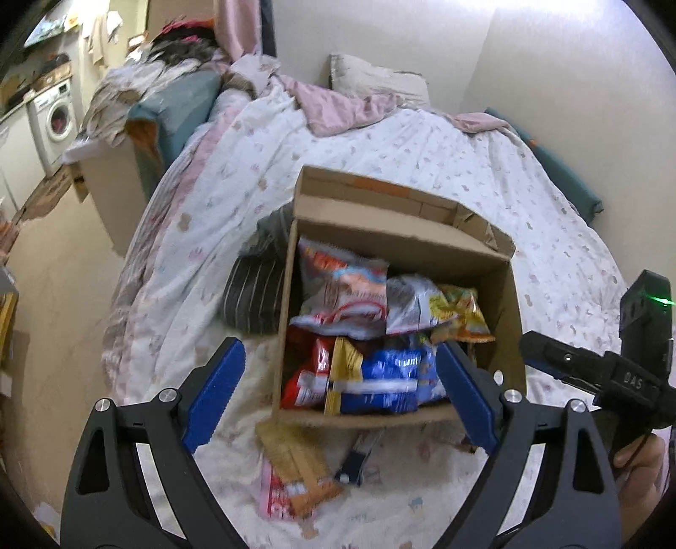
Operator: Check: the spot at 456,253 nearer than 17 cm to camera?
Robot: no
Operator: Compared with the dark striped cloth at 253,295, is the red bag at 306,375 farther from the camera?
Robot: no
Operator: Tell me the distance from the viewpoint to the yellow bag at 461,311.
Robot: 29.6 cm
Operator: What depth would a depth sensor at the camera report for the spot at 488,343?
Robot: 31.1 cm
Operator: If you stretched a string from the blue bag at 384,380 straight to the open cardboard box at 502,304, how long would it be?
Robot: 20.1 cm
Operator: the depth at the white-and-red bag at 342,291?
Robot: 24.9 cm
